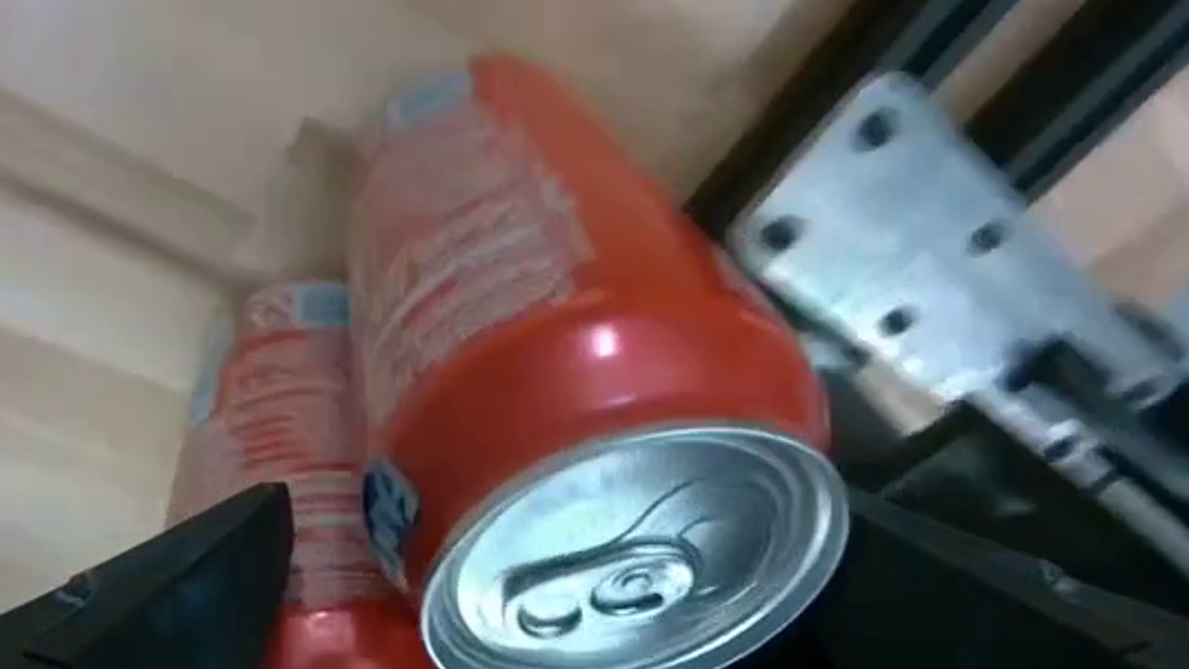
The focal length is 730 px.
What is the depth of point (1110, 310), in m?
0.224
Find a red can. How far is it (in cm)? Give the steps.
Position in the image: (610, 521)
Edge pixels: (364, 479), (752, 285)
Size in the image = sqrt((752 - 364)**2 + (479 - 285)**2) = 434 px
Actual size ~ 5.7 cm
Distance = focal length * actual size / size in the image = 730 * 5.7 / 434 = 9.6 cm
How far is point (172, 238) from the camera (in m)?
0.176
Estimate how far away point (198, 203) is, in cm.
17.2
